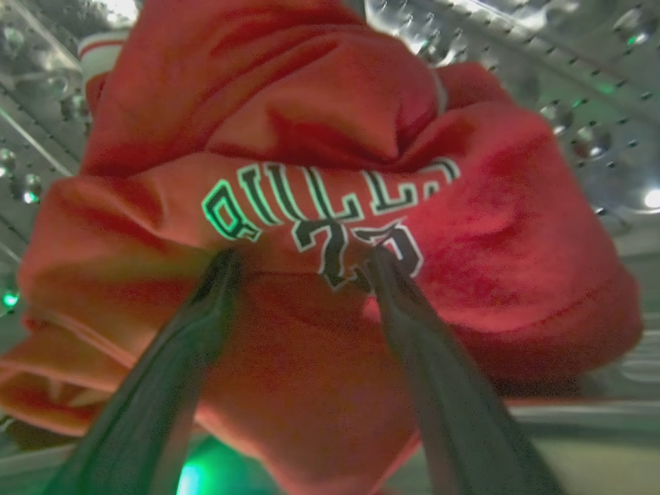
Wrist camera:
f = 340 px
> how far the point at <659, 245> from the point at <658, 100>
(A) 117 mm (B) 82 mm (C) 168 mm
A
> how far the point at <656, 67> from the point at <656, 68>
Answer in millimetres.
1 mm
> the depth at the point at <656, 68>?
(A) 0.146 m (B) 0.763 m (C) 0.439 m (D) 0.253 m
D
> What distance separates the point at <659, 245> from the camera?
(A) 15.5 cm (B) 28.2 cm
B
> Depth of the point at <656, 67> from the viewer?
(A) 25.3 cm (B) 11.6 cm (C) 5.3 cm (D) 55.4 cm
A
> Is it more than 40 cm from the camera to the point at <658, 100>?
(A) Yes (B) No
B
